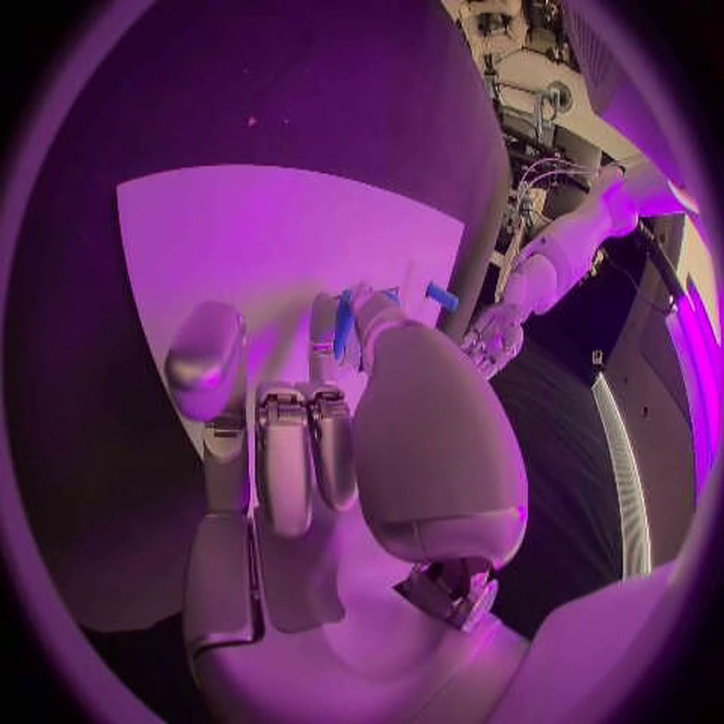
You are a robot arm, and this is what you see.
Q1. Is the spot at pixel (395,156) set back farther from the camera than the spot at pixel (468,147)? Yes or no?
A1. No

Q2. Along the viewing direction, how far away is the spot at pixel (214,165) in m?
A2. 0.066 metres

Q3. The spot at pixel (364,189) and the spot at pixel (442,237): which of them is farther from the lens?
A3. The spot at pixel (442,237)

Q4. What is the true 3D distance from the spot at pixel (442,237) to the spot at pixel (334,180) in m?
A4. 0.203 metres

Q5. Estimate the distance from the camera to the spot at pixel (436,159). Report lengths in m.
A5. 0.179 metres

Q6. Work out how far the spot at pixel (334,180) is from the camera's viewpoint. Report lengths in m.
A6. 0.117 metres

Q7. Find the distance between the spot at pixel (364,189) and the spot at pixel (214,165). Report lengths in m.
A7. 0.106 metres

